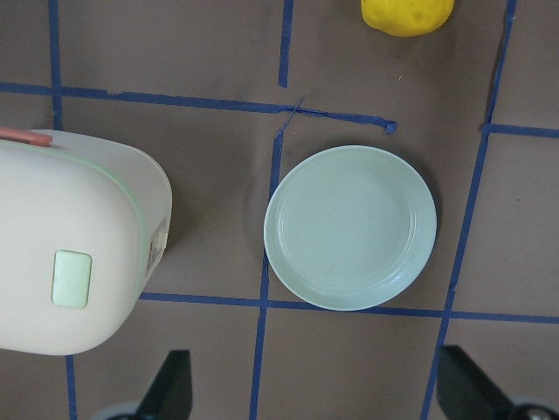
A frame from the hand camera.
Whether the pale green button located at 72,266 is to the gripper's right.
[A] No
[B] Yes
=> [A] No
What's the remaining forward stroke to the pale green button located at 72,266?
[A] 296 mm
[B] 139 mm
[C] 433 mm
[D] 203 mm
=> [B] 139 mm
